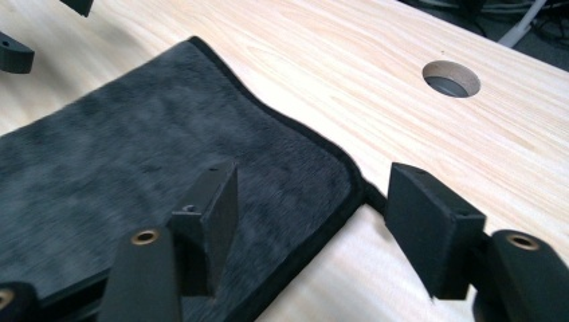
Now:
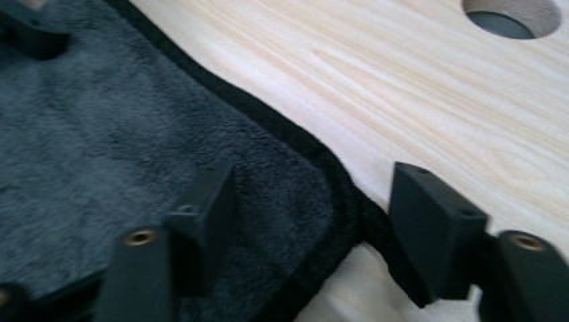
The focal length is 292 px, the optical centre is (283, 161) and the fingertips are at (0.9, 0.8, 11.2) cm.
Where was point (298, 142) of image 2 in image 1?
[330, 148]
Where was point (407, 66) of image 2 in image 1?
[388, 109]
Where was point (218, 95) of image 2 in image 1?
[279, 121]
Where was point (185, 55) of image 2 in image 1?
[254, 96]
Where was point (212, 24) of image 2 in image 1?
[265, 76]
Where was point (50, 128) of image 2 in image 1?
[178, 135]
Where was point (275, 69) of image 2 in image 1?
[308, 106]
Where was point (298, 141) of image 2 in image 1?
[330, 148]
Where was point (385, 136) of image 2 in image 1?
[376, 149]
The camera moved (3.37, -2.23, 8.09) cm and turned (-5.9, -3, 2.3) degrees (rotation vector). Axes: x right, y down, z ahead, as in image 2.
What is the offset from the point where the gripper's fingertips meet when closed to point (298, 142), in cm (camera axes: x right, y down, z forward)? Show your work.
In image 1: (330, 148)
Lens distortion: small
Corrected for the turn = (330, 148) rotated by (5.9, 3, -2.3) degrees = (345, 115)
Disparity in x = 345 - 298 = 47 px
Pixels from centre = 345 - 283 = 62 px
Depth = (focal length * move right - pixels from centre * move ahead) / disparity = (292 * 3.37 - 62 * 8.09) / 47 = (984.04 - 501.58) / 47 = 482.46 / 47 = 10.3 cm
Right of the camera = (x - centre x) * depth / focal length = (298 - 283) * 10.3 / 292 = 0.5 cm
Down from the camera = (y - centre y) * depth / focal length = (142 - 161) * 10.3 / 292 = -0.7 cm
Offset = (right, down, depth) - fingertips = (0.5, -0.7, 10.3) - (0.9, 0.8, 11.2) = (-0.4, -1.5, -0.9) cm
Between the fingers? maybe
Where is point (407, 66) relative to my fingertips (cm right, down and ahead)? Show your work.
In image 1: (388, 109)
Lens distortion: small
Corrected for the turn = (388, 109) rotated by (5.9, 3, -2.3) degrees = (406, 71)
Disparity in y = 71 - 66 = 5 px, too small to triangulate
Estimated depth ~ 14.2 cm
Right of the camera = (x - centre x) * depth / focal length = (407 - 283) * 14.2 / 292 = 6.0 cm
Down from the camera = (y - centre y) * depth / focal length = (66 - 161) * 14.2 / 292 = -4.6 cm
Offset = (right, down, depth) - fingertips = (6.0, -4.6, 14.2) - (0.9, 0.8, 11.2) = (5.1, -5.4, 3.0) cm
Between the fingers? no
